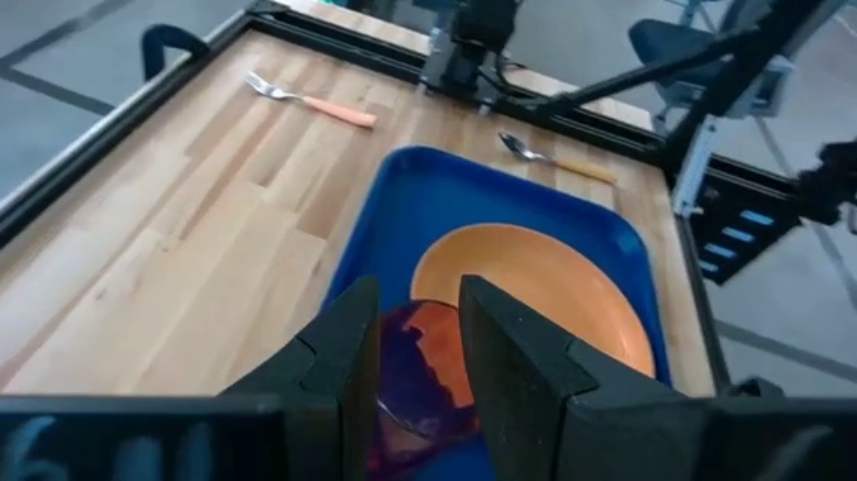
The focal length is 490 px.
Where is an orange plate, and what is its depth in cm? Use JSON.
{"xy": [525, 262], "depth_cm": 57.0}
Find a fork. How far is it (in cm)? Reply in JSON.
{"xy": [363, 119], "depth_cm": 71.4}
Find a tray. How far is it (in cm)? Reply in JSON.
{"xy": [435, 194], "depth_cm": 64.3}
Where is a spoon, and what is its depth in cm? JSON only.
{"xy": [599, 173], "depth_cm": 75.5}
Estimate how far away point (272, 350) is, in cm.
45.0
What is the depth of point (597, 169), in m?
0.764
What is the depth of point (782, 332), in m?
1.858
